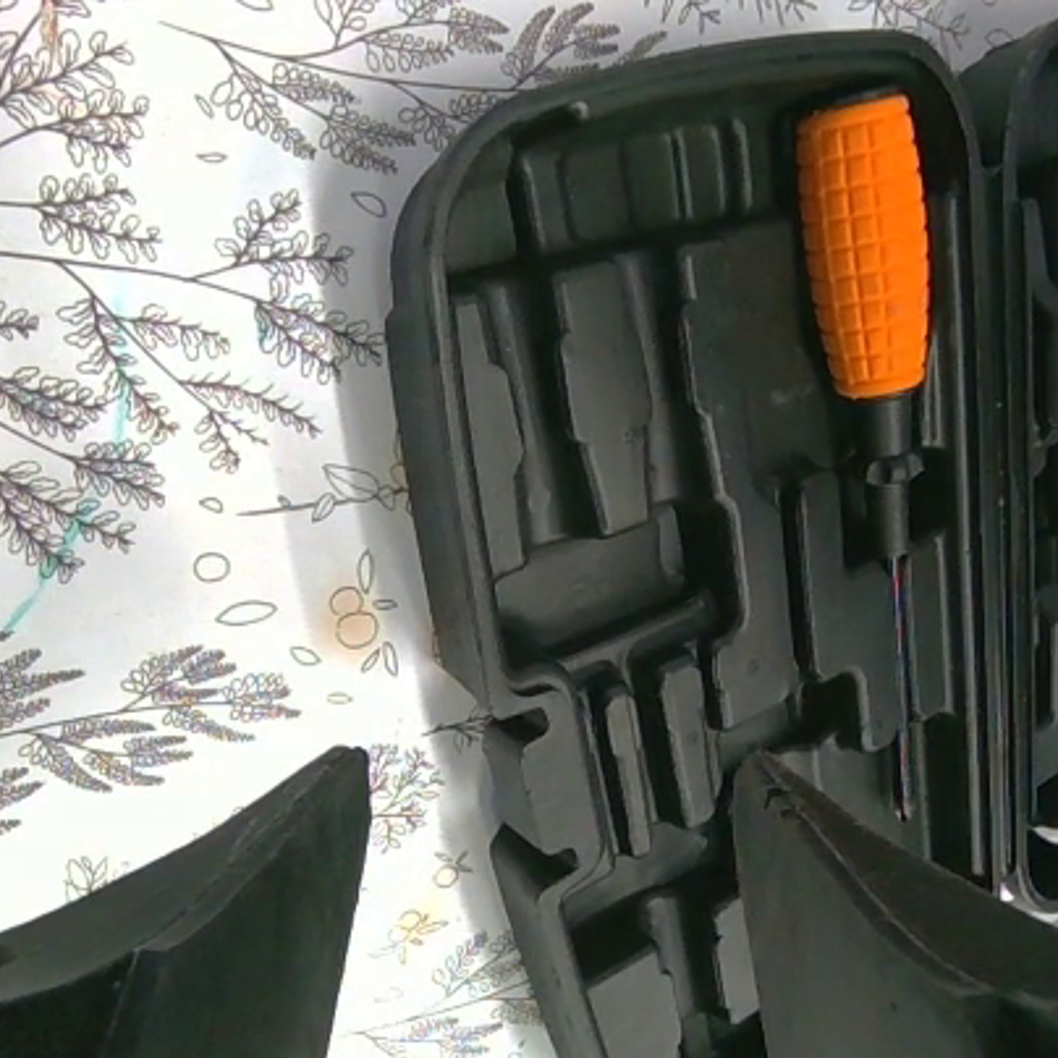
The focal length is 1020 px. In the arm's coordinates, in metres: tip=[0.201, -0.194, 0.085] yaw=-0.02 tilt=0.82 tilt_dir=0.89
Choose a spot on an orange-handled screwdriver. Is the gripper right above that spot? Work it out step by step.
Orange-handled screwdriver: pixel (868, 237)
Going straight down, the gripper lands at: (350, 653)
Error right in the image ≈ 0.108 m
Error up in the image ≈ 0.085 m
Image right, in the arm's axes = (cos(yaw), sin(yaw)) = (cos(-0.02), sin(-0.02)) = (1.000, -0.020)
Image up, in the arm's axes = (-sin(yaw), cos(yaw)) = (0.020, 1.000)
Move = error right × image right + error up × image up = 0.108 × (1.000, -0.020) + 0.085 × (0.020, 1.000) = (0.110, 0.083) m
Goal = tip + move = (0.201, -0.194) + (0.110, 0.083) = (0.311, -0.111) m
Length of the move = √(0.110² + 0.083²) = 0.138 m
Lined up (within 0.02 m)? 0.138 ≥ 0.02, so no
